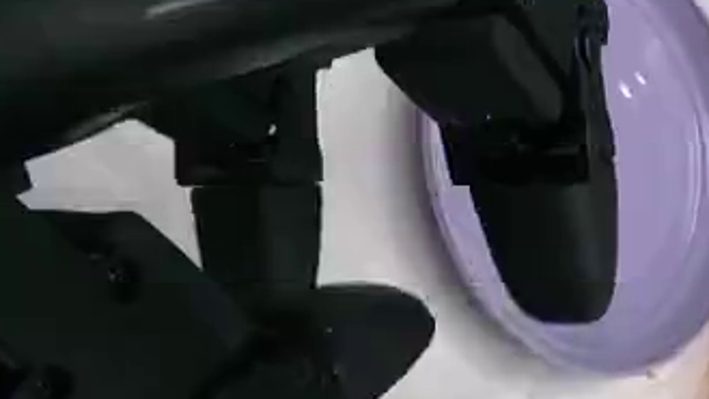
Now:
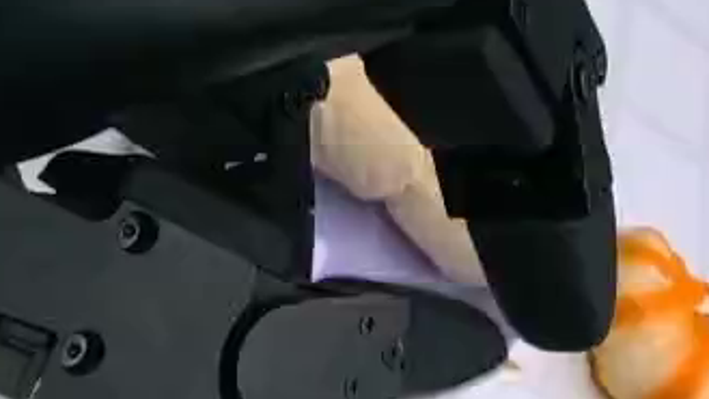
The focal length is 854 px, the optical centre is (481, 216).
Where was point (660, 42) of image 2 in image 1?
out of view
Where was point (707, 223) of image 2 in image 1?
out of view
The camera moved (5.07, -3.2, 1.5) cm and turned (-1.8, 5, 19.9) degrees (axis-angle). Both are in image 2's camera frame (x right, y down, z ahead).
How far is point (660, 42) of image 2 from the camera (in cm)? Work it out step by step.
Match in image 1: out of view, so can't triangulate
Depth by eye ≈ 57.4 cm
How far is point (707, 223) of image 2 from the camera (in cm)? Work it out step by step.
Match in image 1: out of view, so can't triangulate
Depth by eye ≈ 54.6 cm
